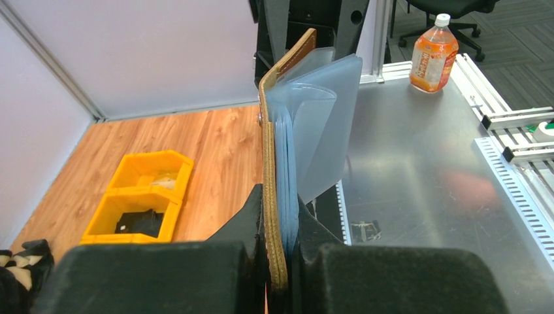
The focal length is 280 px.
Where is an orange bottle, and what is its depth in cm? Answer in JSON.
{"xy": [435, 48], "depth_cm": 71.0}
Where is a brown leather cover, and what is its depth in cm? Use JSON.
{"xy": [270, 196], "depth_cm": 9.0}
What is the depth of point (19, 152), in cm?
77.4
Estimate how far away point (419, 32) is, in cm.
247.5
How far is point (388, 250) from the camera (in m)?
0.03
